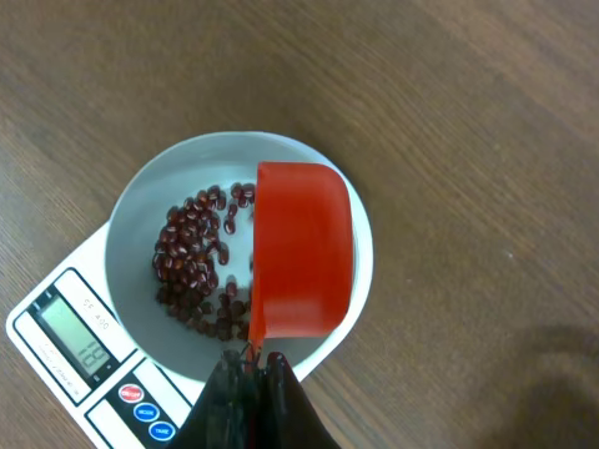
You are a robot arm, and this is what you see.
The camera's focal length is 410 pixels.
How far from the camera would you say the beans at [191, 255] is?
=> 8.7 inches
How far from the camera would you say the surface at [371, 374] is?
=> 10.6 inches
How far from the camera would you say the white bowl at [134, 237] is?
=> 7.9 inches
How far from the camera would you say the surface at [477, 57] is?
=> 12.5 inches
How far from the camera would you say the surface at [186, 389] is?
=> 9.3 inches
